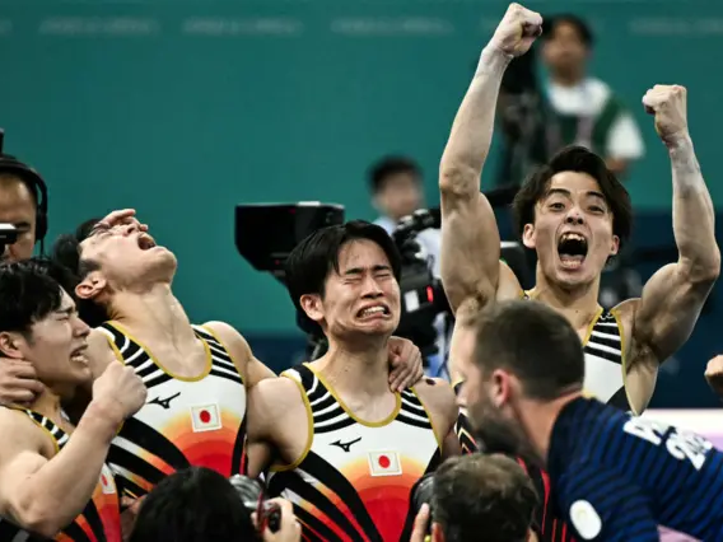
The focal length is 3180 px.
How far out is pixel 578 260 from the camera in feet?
33.4

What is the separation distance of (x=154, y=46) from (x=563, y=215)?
37.3 feet

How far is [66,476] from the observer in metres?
7.91

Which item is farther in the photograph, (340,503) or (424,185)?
(424,185)

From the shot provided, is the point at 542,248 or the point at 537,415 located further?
the point at 542,248

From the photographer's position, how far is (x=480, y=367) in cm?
745

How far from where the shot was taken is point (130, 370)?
8405 millimetres

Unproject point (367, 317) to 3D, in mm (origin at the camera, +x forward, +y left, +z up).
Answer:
(9492, -17, -139)

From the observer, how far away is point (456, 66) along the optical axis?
70.5 feet

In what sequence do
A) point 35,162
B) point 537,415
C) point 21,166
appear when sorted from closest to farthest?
1. point 537,415
2. point 21,166
3. point 35,162

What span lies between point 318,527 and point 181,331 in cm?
91

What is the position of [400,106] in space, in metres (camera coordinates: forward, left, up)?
(21.58, -0.26, 1.12)

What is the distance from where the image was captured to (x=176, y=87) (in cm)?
2139

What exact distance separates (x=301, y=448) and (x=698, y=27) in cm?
1277

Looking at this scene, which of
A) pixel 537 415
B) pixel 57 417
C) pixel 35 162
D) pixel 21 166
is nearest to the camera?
pixel 537 415

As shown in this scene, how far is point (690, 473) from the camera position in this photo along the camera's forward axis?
7.26 metres

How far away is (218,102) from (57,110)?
108 cm

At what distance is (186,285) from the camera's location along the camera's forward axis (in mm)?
21076

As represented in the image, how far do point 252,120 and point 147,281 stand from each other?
1171 cm

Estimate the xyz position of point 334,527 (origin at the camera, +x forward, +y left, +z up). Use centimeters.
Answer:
(915, 8, -74)

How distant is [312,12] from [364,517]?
1246 centimetres

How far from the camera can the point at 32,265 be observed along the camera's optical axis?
9.34 m
